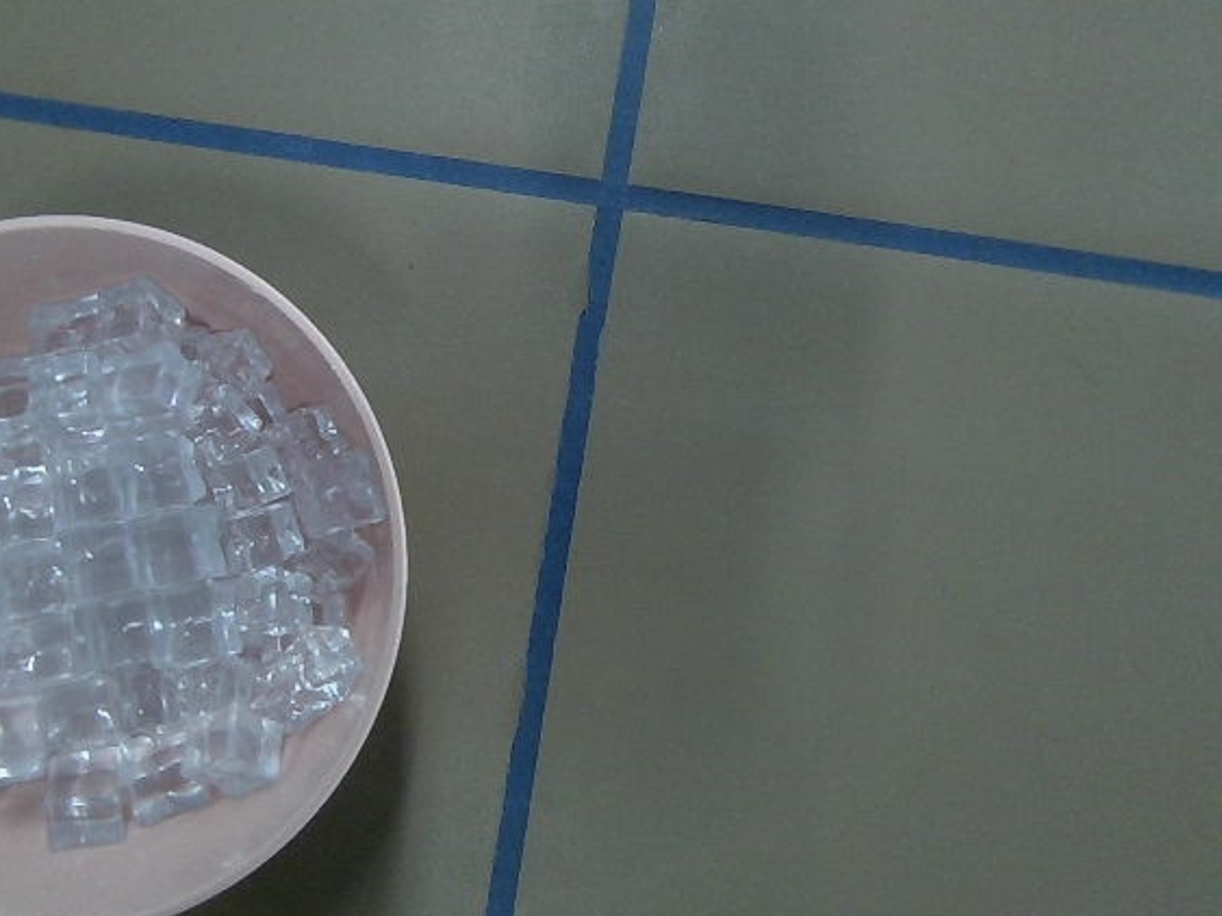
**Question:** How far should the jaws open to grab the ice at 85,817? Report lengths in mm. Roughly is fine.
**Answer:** 23 mm

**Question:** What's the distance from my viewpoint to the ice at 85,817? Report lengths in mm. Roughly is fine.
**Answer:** 318 mm

